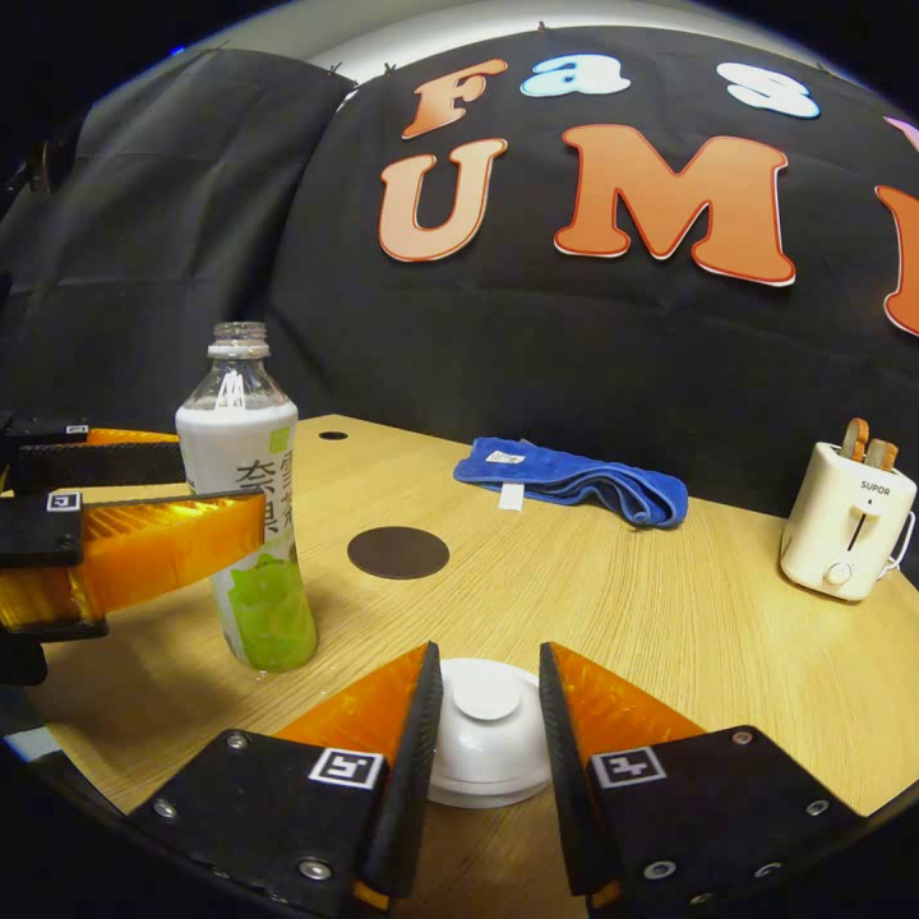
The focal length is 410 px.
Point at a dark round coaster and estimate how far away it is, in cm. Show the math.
Pixel: (397, 553)
Edges: (347, 553), (449, 553)
Apparent span = 449 - 347 = 102 px
Physical span ≈ 9.3 cm
Depth = focal length × physical span / apparent span = 410 × 9.3 / 102 = 37.4 cm
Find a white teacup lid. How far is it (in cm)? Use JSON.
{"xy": [486, 728], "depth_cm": 11.1}
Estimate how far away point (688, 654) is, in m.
0.236
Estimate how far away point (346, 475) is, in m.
0.535
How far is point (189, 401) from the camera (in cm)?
13.4
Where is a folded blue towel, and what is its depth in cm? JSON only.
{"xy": [575, 479], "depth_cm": 51.8}
